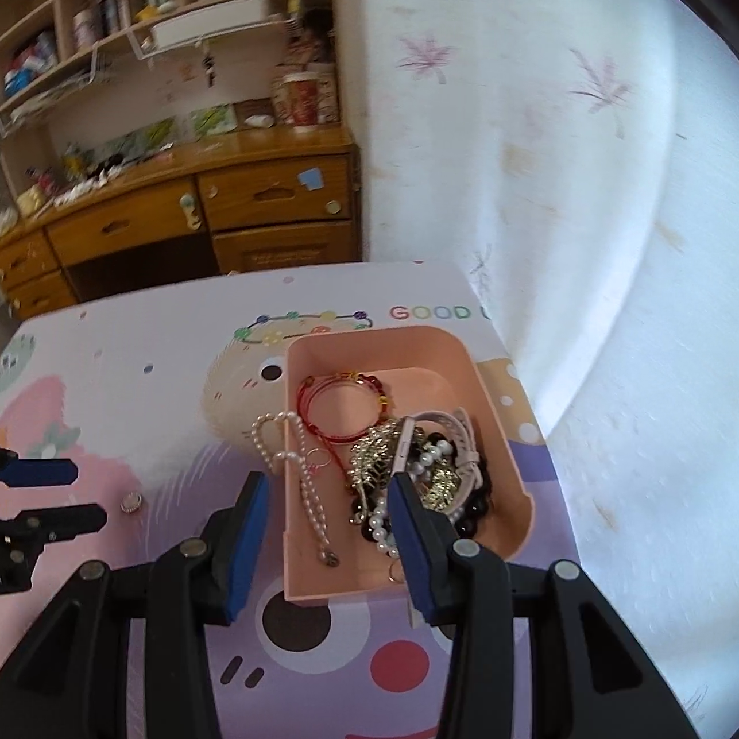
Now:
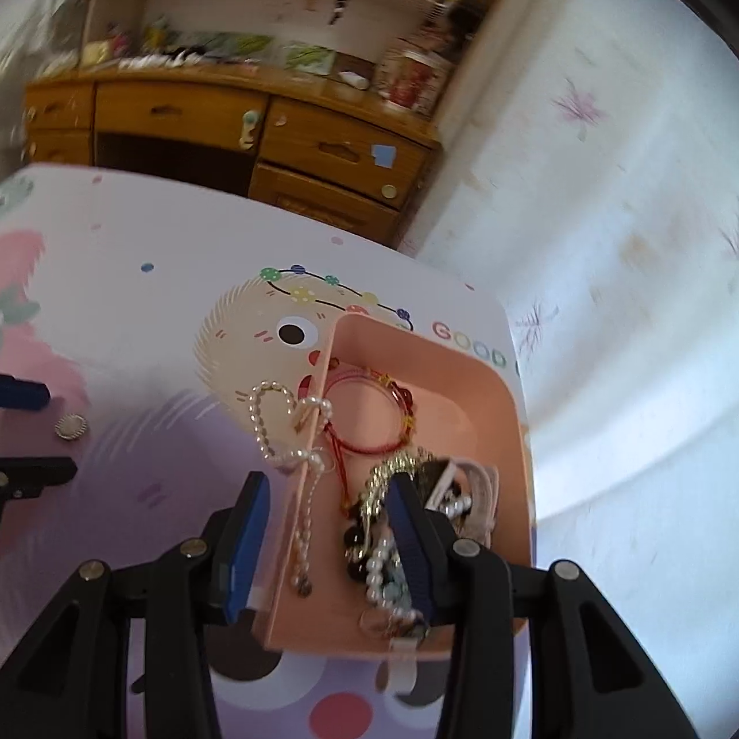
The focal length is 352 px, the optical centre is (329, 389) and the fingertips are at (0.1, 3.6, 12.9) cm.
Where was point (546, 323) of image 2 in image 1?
[487, 261]
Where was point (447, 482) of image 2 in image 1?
[408, 436]
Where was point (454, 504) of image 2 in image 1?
[431, 452]
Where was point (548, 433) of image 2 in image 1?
[530, 356]
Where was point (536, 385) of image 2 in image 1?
[501, 319]
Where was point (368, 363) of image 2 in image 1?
[335, 369]
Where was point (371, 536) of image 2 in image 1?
[369, 500]
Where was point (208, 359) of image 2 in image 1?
[214, 417]
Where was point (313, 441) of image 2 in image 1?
[297, 444]
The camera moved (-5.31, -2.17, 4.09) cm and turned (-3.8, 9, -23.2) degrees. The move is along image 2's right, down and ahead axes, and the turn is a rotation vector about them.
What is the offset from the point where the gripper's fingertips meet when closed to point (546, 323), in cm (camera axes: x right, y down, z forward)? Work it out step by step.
Match in image 1: (487, 261)
Lens distortion: too large to triangulate
Estimated depth ≈ 27.5 cm
Right of the camera ≈ 19.9 cm
Down from the camera ≈ -6.0 cm
From the fingertips = (right, down, depth) - fingertips = (19.9, -6.0, 27.5) - (0.1, 3.6, 12.9) = (19.8, -9.6, 14.6) cm
Would closing now pinch that exact spot? no
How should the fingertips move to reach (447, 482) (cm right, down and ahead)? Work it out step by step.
Match in image 1: (408, 436)
Lens distortion: small
Without the rotation = (408, 436) rotated by (3.8, -9, 23.2) degrees = (333, 428)
Disparity in x = 333 - 447 = -114 px
Pixels from centre = 333 - 329 = 4 px
Depth = (focal length · move right - pixels from centre · move ahead) / disparity = (352 · (-5.31) - 4 · 4.09) / (-114) = (-1869.12 - 16.36) / (-114) = -1885.48 / (-114) = 16.5 cm
Right of the camera ≈ 6.0 cm
Down from the camera ≈ 4.7 cm
From the fingertips = (right, down, depth) - fingertips = (6.0, 4.7, 16.5) - (0.1, 3.6, 12.9) = (5.9, 1.1, 3.6) cm
Would closing now pinch that exact spot? no
